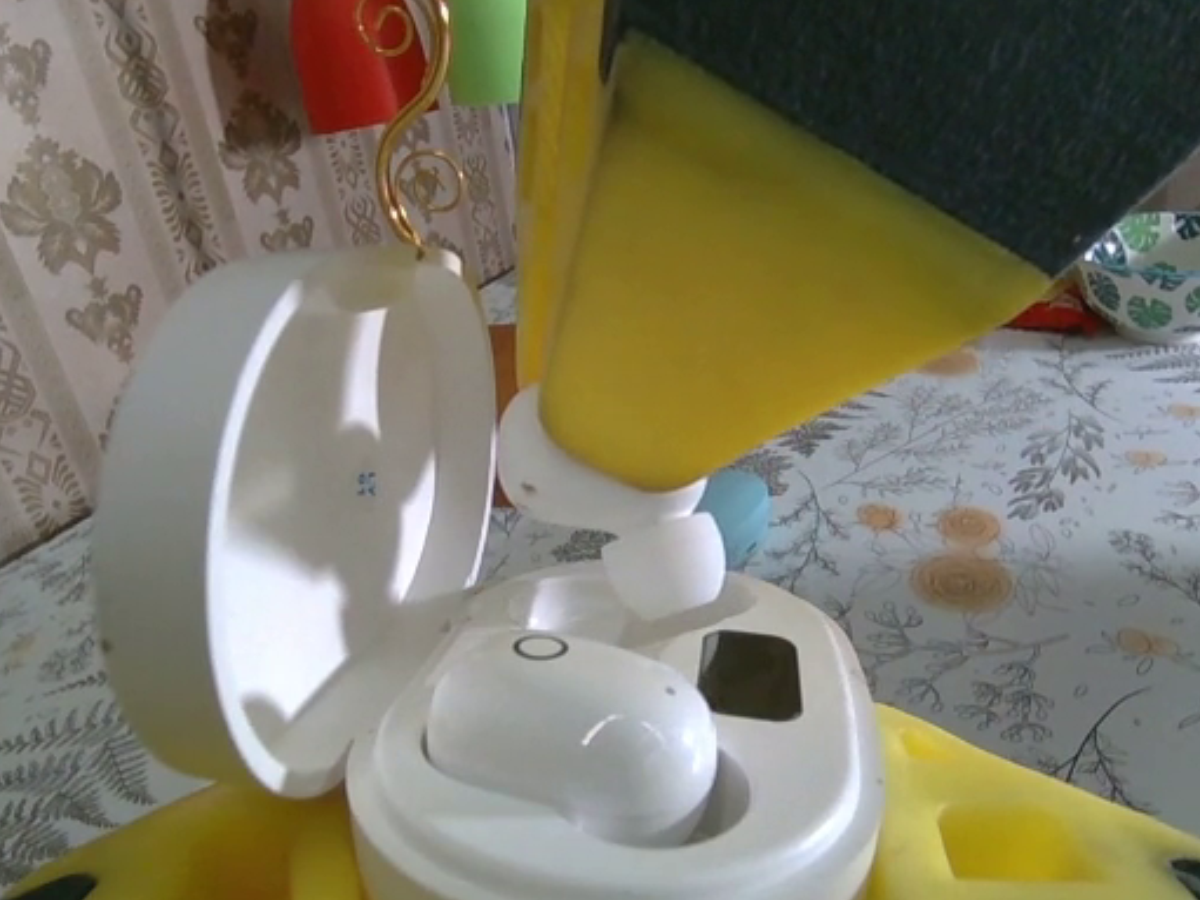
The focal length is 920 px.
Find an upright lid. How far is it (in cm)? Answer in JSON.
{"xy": [301, 527], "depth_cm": 7.9}
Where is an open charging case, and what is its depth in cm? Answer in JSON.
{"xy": [628, 840], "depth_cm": 5.7}
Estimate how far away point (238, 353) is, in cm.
5.5
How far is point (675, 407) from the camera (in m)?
0.07
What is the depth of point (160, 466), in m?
0.05
